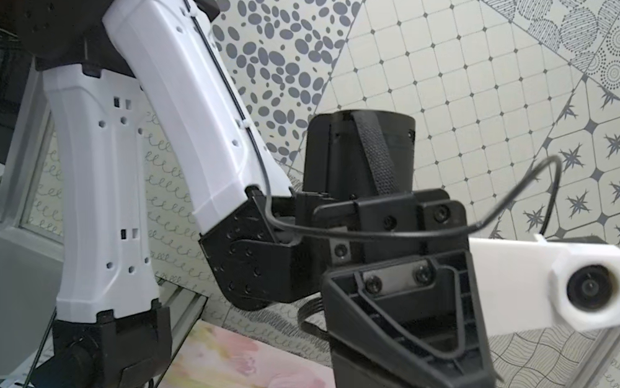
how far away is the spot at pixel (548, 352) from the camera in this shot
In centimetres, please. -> 73.5 cm
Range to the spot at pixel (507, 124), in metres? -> 0.641 m
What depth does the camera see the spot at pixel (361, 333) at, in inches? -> 5.5 in
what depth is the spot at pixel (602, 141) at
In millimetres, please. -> 634 mm
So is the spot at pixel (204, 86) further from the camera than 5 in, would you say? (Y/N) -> Y
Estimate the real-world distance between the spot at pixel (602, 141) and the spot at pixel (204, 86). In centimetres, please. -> 64.6 cm
